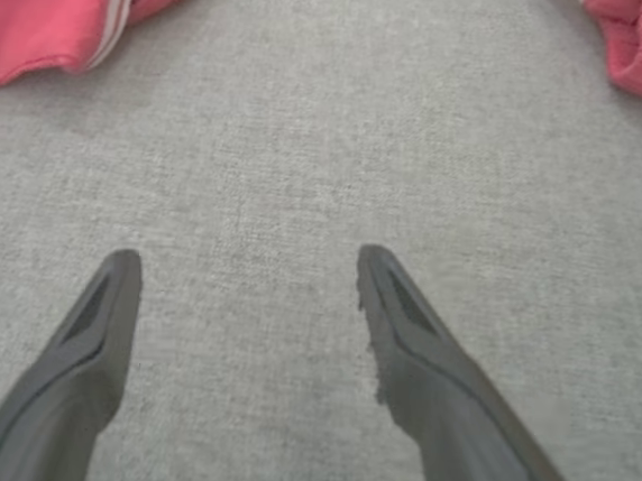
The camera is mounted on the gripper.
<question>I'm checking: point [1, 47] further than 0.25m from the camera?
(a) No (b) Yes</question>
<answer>a</answer>
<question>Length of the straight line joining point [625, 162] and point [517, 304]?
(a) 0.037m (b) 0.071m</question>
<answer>b</answer>
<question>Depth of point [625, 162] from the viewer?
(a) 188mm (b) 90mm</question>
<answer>a</answer>
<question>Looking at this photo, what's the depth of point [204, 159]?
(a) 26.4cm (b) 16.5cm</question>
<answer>b</answer>
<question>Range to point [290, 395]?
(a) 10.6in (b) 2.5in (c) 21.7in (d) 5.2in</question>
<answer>d</answer>
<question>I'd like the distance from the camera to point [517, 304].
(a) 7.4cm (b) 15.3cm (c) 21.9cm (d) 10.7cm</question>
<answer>b</answer>
